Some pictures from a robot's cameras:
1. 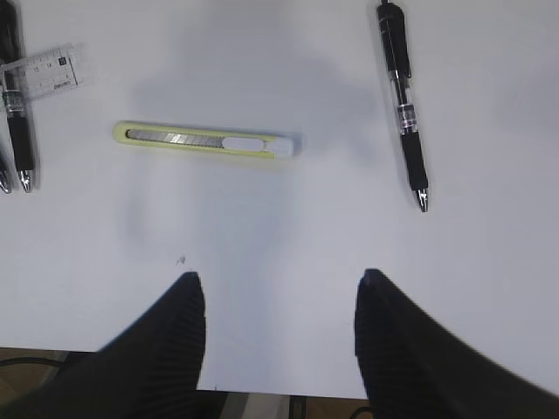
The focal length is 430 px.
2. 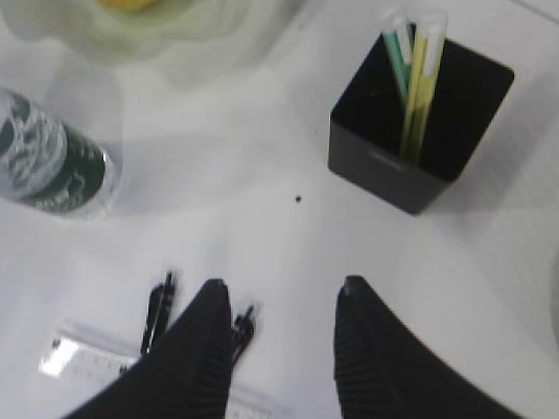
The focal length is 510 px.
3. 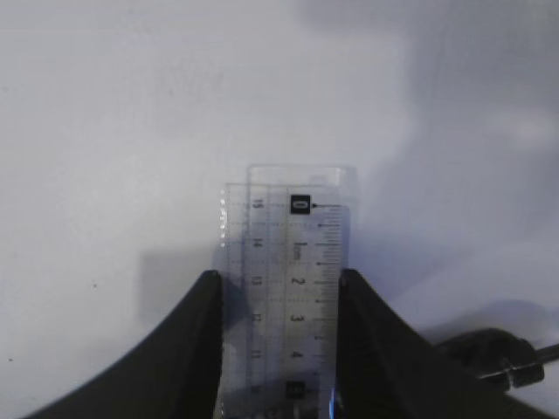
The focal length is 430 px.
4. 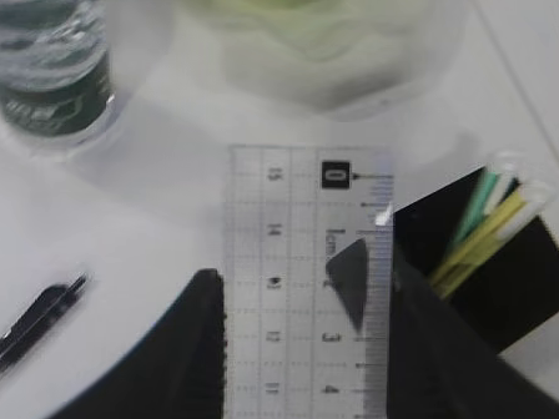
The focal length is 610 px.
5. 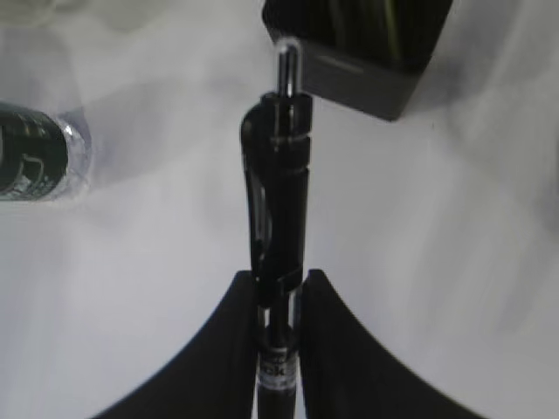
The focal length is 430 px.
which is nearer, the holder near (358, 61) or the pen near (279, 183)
The pen
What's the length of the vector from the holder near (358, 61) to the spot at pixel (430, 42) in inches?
About 1.2 inches
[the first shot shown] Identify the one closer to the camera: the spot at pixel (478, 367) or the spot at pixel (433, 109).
The spot at pixel (478, 367)
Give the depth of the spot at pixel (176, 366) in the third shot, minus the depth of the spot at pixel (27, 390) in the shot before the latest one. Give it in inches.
-9.8 inches
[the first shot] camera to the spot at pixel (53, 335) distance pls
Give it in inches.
About 12.9 inches
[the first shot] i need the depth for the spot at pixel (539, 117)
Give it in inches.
About 11.1 inches
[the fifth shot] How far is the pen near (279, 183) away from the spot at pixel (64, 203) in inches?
About 10.7 inches
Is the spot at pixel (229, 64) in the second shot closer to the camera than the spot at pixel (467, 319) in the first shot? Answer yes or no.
No
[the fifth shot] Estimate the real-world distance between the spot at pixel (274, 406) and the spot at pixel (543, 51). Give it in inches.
About 10.0 inches
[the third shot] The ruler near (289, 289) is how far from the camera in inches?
About 4.9 inches
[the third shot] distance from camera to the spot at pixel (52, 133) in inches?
About 4.7 inches
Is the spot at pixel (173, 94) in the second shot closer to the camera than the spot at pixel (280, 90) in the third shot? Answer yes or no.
No
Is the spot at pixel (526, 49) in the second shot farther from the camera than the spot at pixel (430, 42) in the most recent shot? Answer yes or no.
Yes
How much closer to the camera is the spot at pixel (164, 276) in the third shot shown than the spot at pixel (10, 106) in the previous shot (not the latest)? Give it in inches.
6.9 inches
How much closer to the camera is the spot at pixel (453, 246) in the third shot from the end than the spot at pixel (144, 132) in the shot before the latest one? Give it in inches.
9.9 inches
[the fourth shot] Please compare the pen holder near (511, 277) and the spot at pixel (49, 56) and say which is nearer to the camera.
The spot at pixel (49, 56)
